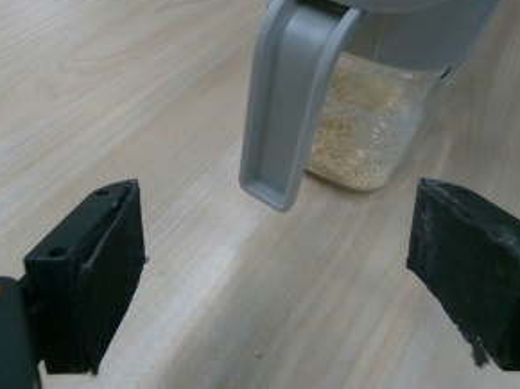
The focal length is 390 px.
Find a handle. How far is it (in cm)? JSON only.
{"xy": [307, 27], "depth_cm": 10.2}
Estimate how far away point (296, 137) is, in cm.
11.9
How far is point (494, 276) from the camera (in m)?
0.070
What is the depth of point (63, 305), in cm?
6.5
